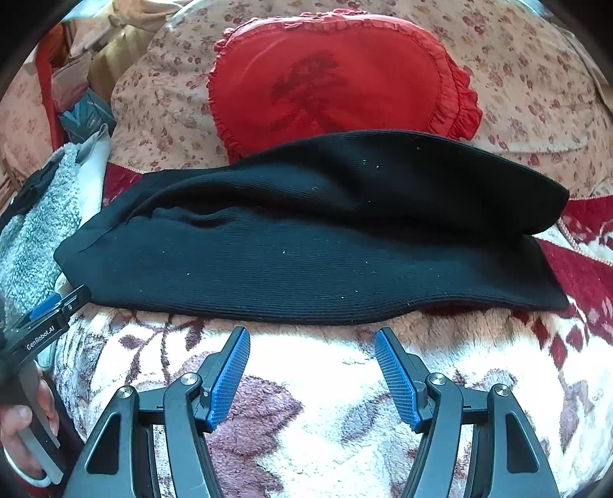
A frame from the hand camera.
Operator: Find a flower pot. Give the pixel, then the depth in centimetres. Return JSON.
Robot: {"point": null, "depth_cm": null}
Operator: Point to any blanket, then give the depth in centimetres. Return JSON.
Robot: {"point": [326, 421], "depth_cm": 12}
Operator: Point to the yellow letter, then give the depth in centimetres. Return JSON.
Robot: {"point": null, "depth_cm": null}
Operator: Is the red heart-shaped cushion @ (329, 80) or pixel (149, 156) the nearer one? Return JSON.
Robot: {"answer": "red heart-shaped cushion @ (329, 80)"}
